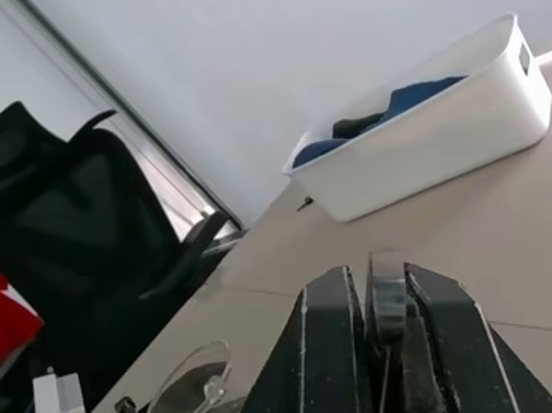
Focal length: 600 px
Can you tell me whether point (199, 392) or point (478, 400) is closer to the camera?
point (478, 400)
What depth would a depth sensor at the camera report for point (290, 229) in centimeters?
approximately 73.7 centimeters
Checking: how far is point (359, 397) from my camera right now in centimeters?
approximately 6.4 centimeters
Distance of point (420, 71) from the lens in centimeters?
approximately 56.3 centimeters
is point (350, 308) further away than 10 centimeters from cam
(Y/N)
N
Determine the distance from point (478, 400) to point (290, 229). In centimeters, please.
approximately 67.7 centimeters
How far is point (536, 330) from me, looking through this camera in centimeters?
approximately 32.7 centimeters
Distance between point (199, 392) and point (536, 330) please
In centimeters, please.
approximately 20.1 centimeters
